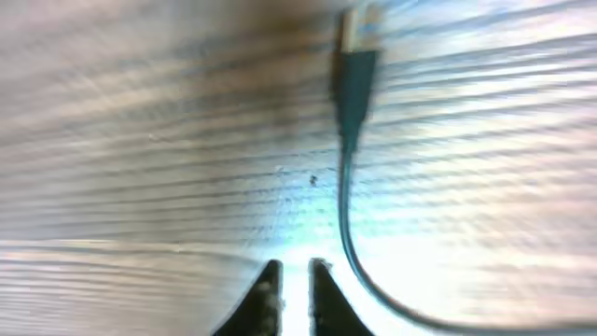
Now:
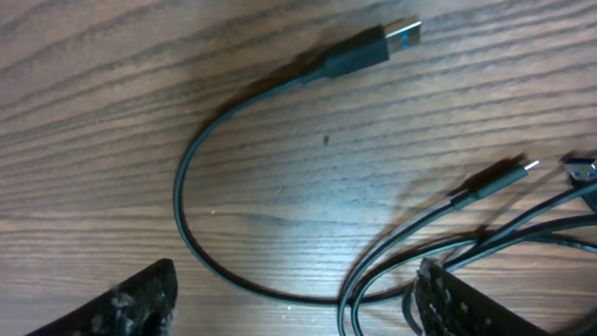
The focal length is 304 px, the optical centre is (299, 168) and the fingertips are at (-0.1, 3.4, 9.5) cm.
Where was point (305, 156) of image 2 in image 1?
[288, 196]
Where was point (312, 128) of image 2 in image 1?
[299, 165]
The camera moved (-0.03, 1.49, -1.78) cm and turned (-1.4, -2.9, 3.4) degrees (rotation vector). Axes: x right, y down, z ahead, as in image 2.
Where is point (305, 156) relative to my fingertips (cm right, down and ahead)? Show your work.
In image 1: (288, 196)
Lens distortion: small
Without the rotation = (288, 196) rotated by (1.4, 2.9, -3.4) degrees = (305, 189)
Parallax in y = 189 - 156 = 33 px
Pixels from centre = 189 - 168 = 21 px
Depth = (focal length · move down - pixels from centre · move ahead) / parallax = (304 · 1.49 - 21 · (-1.78)) / 33 = (452.96 - (-37.38)) / 33 = 490.34 / 33 = 14.9 cm
Right of the camera = (x - centre x) · depth / focal length = (305 - 299) · 14.9 / 304 = 0.3 cm
Down from the camera = (y - centre y) · depth / focal length = (156 - 168) · 14.9 / 304 = -0.6 cm
Offset = (right, down, depth) - fingertips = (0.3, -0.6, 14.9) - (-0.1, 3.4, 9.5) = (0.4, -4.0, 5.4) cm
Between the fingers? no
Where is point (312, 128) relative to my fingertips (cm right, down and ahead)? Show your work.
In image 1: (299, 165)
Lens distortion: small
Without the rotation = (299, 165) rotated by (1.4, 2.9, -3.4) degrees = (314, 157)
Parallax in y = 157 - 128 = 29 px
Pixels from centre = 157 - 168 = -11 px
Depth = (focal length · move down - pixels from centre · move ahead) / parallax = (304 · 1.49 - (-11) · (-1.78)) / 29 = (452.96 - 19.58) / 29 = 433.38 / 29 = 14.9 cm
Right of the camera = (x - centre x) · depth / focal length = (312 - 299) · 14.9 / 304 = 0.6 cm
Down from the camera = (y - centre y) · depth / focal length = (128 - 168) · 14.9 / 304 = -2.0 cm
Offset = (right, down, depth) - fingertips = (0.6, -2.0, 14.9) - (-0.1, 3.4, 9.5) = (0.7, -5.4, 5.4) cm
Between the fingers? no
